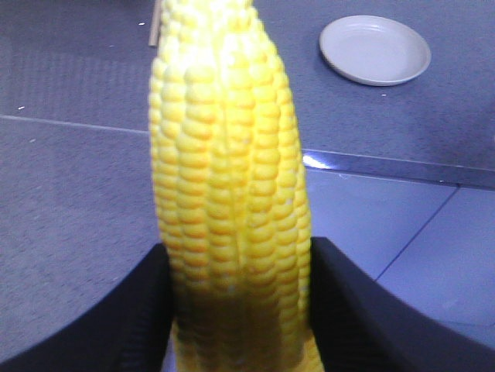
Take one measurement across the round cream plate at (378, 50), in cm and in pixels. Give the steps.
Real size ≈ 21.4 cm
Edges: (319, 44), (431, 57)
Apparent size = √((431 − 319)² + (57 − 44)²) = 113 px
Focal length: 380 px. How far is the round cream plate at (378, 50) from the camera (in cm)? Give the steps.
Distance = focal length × real size / apparent size = 380 × 21.4 / 113 = 72.0 cm
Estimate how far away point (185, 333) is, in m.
0.10
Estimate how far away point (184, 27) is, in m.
0.09
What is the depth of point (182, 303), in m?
0.10
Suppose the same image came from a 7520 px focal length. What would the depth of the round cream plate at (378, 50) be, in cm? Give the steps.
Distance = focal length × real size / apparent size = 7520 × 21.4 / 113 = 1424.1 cm
